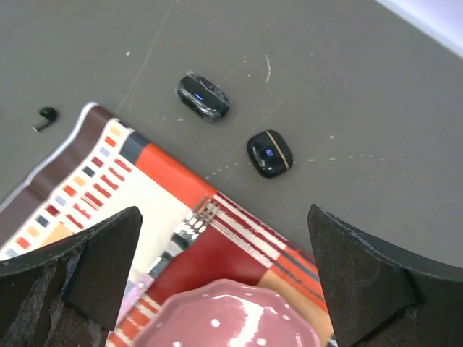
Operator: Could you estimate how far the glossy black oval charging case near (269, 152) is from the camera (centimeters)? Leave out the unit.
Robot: 31.6
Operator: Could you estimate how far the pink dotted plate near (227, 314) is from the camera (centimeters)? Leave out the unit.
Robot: 28.0
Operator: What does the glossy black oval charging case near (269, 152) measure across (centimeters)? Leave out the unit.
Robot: 4.4
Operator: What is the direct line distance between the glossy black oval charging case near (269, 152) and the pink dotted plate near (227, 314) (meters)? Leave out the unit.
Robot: 0.174
